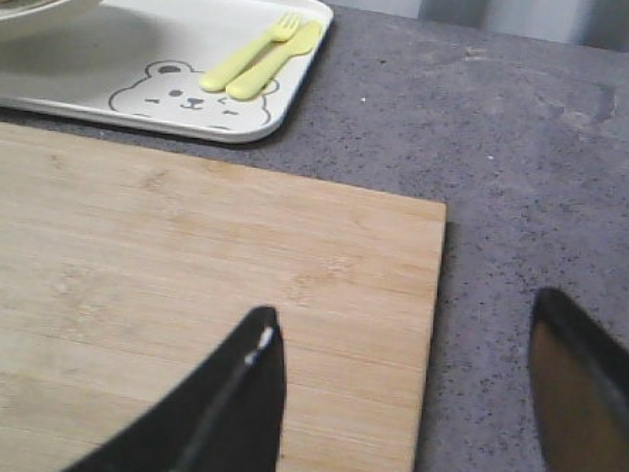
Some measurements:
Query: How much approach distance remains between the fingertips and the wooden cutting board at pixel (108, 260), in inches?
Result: Approx. 8.5 inches
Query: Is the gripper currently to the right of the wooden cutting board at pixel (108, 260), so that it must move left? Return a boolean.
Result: True
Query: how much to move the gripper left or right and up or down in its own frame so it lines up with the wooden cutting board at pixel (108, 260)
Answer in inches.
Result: Left: 5.9 inches, down: 4.0 inches
